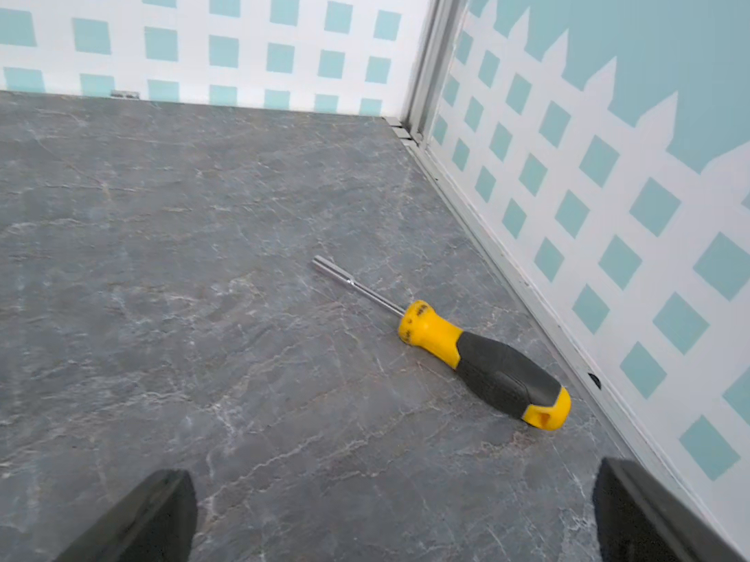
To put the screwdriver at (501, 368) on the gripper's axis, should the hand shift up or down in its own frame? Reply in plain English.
Go down.
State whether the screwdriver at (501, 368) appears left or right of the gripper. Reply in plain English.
It's right for the screwdriver at (501, 368).
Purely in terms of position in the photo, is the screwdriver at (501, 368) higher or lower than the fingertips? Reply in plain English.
In the photo, the screwdriver at (501, 368) appears higher than the fingertips.
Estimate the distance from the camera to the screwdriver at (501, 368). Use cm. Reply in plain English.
Somewhere near 26.6 centimeters.
